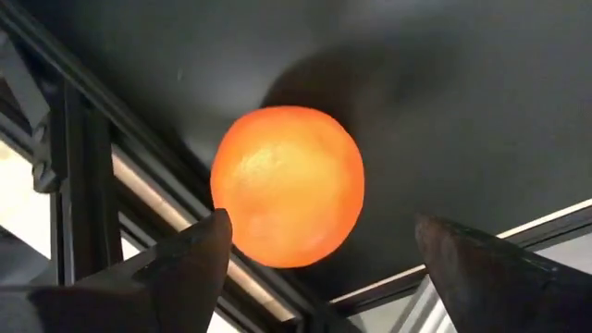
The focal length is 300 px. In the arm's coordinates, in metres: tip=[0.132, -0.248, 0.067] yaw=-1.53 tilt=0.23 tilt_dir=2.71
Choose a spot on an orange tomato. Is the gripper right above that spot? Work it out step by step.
Orange tomato: pixel (289, 186)
Where the gripper would land: (327, 202)
Offset right in the image ≈ -0.016 m
Offset up in the image ≈ 0.008 m
Image right, in the arm's axes = (cos(yaw), sin(yaw)) = (cos(-1.53), sin(-1.53)) = (0.041, -0.999)
Image up, in the arm's axes = (-sin(yaw), cos(yaw)) = (0.999, 0.041)
Move = offset right * image right + offset up * image up = -0.016 * (0.041, -0.999) + 0.008 * (0.999, 0.041) = (0.007, 0.016) m
Target = tip + move = (0.132, -0.248) + (0.007, 0.016) = (0.139, -0.232) m
Distance to move = sqrt(0.007^2 + 0.016^2) = 0.017 m
Lined up (within 0.02 m)? 0.017 < 0.02, so yes
